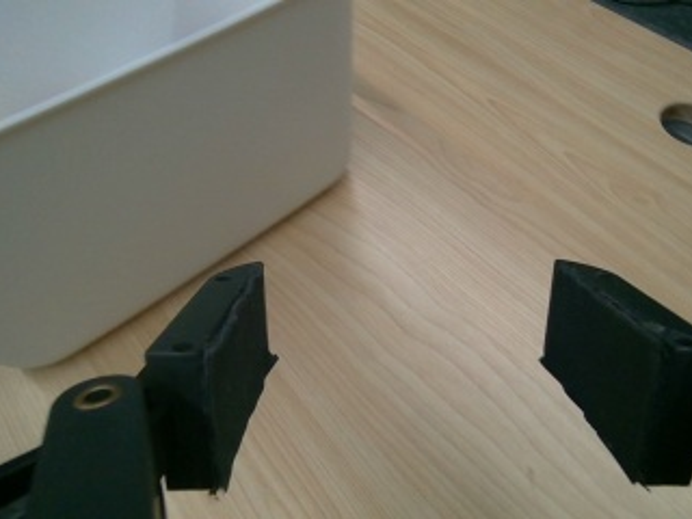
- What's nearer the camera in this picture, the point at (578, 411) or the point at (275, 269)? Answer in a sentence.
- Looking at the point at (578, 411) and the point at (275, 269), the camera sits closer to the point at (578, 411).
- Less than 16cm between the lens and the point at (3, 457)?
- no
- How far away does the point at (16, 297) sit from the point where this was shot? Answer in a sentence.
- In this image, the depth of the point at (16, 297) is roughly 20.5cm.
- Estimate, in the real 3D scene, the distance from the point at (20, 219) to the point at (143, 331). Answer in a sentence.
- The straight-line distance between the point at (20, 219) and the point at (143, 331) is 10.9cm.
